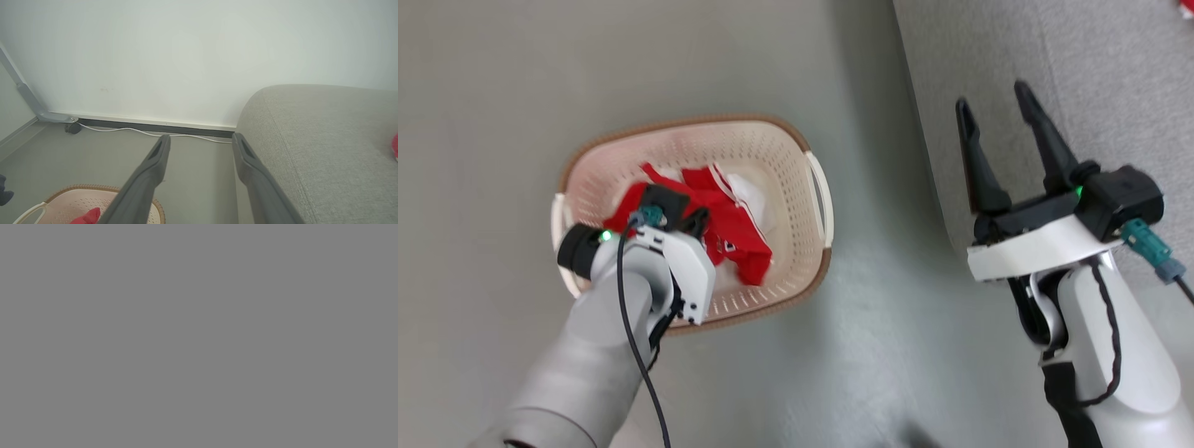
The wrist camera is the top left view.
What is the depth value of the dark skirting strip @ (x=155, y=127)?

In camera coordinates, the dark skirting strip @ (x=155, y=127) has a depth of 75.9 cm.

Need depth of the small dark wheel @ (x=73, y=128) from the camera.

The distance between the camera and the small dark wheel @ (x=73, y=128) comes out to 74.2 cm.

Figure out whether the spot at pixel (x=87, y=113) or the spot at pixel (x=177, y=198) is nearer the camera.

For the spot at pixel (x=177, y=198) versus the spot at pixel (x=87, y=113), closer to the camera is the spot at pixel (x=177, y=198).

Which lies at a shorter distance from the camera: the spot at pixel (x=364, y=189) or the spot at pixel (x=118, y=75)?

Of the spot at pixel (x=364, y=189) and the spot at pixel (x=118, y=75), the one in front from the camera's view is the spot at pixel (x=364, y=189).

How far does the camera sit from the grey metal bar @ (x=28, y=96)?

The camera sees the grey metal bar @ (x=28, y=96) at a depth of 67.5 cm.

From this vantage point, how far off is the spot at pixel (x=239, y=110)?

The spot at pixel (x=239, y=110) has a depth from the camera of 65.7 cm.

How far are the spot at pixel (x=87, y=113) and the spot at pixel (x=239, y=110) from each other?

The distance of the spot at pixel (x=87, y=113) from the spot at pixel (x=239, y=110) is about 73.2 cm.

Between the spot at pixel (x=152, y=132) and the spot at pixel (x=161, y=51), which is nearer the lens?

In this photo, of the spot at pixel (x=161, y=51) and the spot at pixel (x=152, y=132), the one closer to the camera is the spot at pixel (x=161, y=51).

